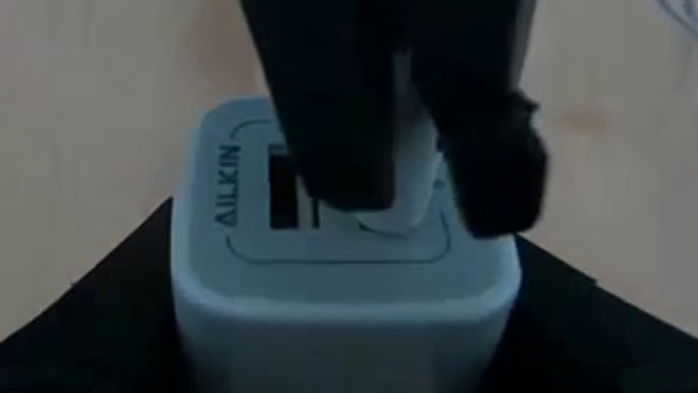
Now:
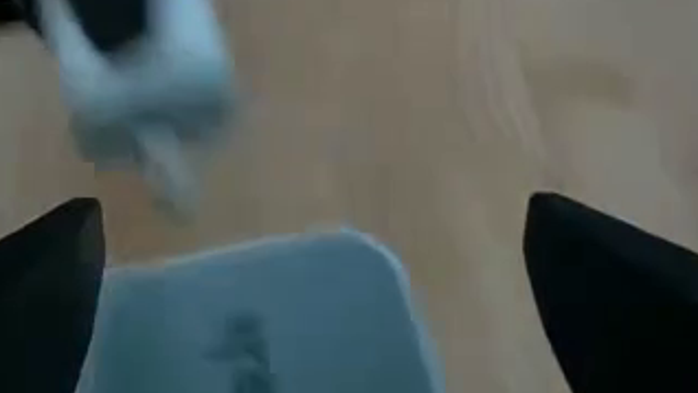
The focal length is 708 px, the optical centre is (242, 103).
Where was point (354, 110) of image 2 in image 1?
hidden
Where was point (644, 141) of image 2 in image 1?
out of view
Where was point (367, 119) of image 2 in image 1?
hidden
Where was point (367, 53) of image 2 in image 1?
hidden
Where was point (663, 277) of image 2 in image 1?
on the gripper
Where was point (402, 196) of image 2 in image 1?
out of view
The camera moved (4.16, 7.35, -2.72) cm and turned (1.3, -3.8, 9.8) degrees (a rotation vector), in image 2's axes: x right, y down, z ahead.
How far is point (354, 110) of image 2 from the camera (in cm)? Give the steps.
Match in image 1: hidden, so can't triangulate
Depth by eye: about 30.2 cm
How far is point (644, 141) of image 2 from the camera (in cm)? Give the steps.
Match in image 1: out of view, so can't triangulate
Depth by eye: about 28.5 cm
